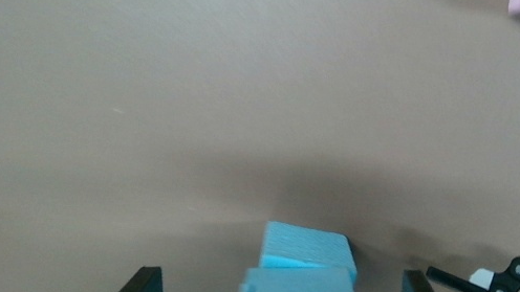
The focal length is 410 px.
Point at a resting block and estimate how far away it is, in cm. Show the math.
Pixel: (293, 246)
Edges: (263, 243), (352, 258)
Size in the image = √((352 − 263)² + (258 − 243)²) = 90 px
Real size ≈ 6.1 cm
Depth = focal length × real size / size in the image = 410 × 6.1 / 90 = 27.8 cm
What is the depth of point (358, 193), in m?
0.302
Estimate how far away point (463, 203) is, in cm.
30.7
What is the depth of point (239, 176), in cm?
29.6
